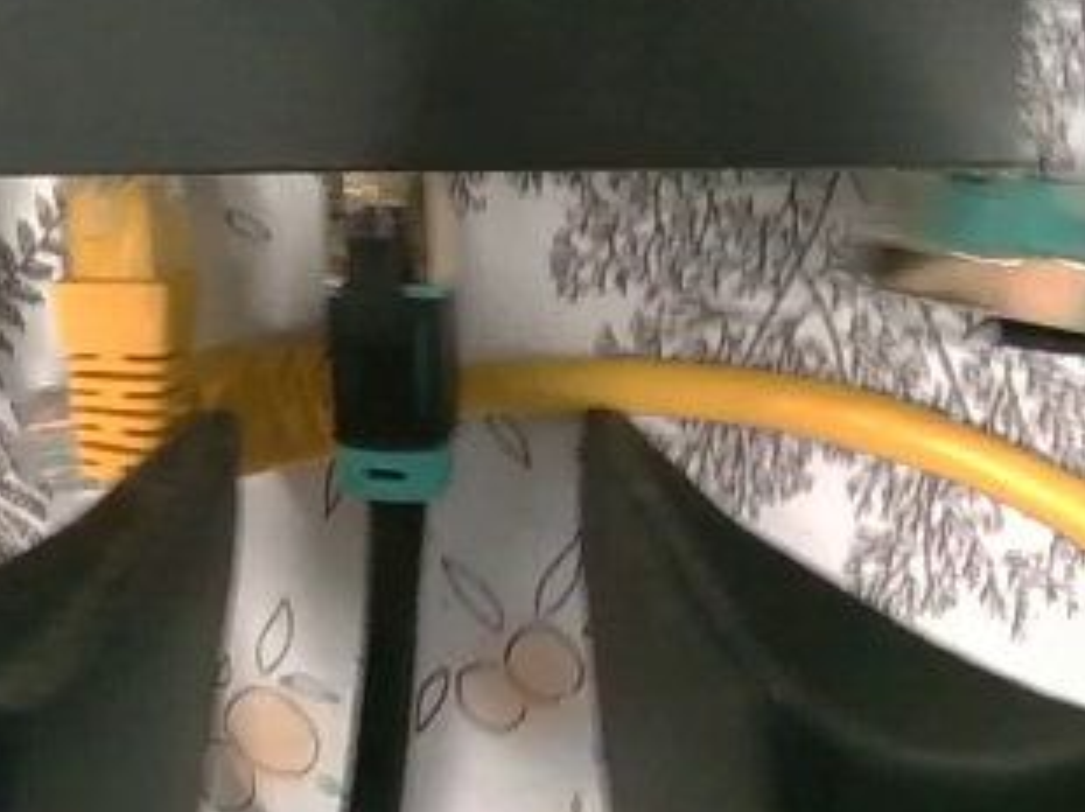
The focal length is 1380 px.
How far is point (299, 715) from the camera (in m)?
0.17
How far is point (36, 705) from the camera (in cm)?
7.2
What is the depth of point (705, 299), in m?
0.15
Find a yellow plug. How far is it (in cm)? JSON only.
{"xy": [127, 239], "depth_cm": 14.4}
